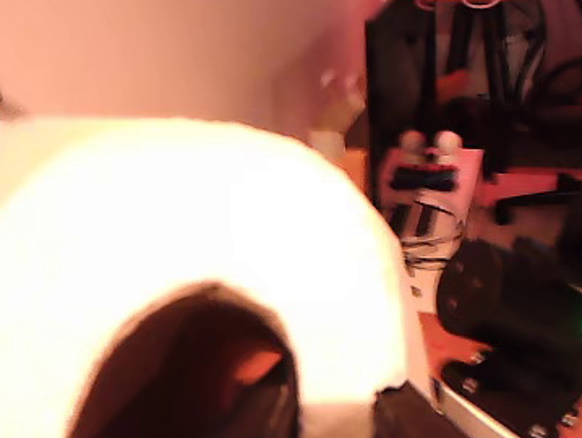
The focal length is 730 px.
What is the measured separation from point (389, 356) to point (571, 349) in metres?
0.379

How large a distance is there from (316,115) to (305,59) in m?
0.152

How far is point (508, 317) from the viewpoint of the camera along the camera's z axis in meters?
0.435

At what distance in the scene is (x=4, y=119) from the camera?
2.391ft

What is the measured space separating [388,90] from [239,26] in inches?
13.08

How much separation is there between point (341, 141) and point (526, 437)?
4.104ft

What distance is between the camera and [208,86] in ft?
4.246

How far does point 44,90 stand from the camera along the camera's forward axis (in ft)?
2.940

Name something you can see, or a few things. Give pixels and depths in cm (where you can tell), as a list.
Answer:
- office chair (553,30): 204.3 cm
- paper towel roll (125,309)

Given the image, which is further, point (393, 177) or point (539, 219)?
point (539, 219)

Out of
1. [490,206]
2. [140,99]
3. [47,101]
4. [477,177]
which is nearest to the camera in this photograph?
[47,101]

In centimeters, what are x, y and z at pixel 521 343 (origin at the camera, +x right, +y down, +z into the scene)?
(14.1, 7.6, 44.6)

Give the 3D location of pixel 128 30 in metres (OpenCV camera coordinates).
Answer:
(-0.231, -0.270, 1.054)

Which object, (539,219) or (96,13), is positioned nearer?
(96,13)

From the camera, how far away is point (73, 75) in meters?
0.944

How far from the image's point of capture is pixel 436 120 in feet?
7.657

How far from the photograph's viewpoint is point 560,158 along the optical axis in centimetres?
227.4

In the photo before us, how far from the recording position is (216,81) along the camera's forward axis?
1326 mm
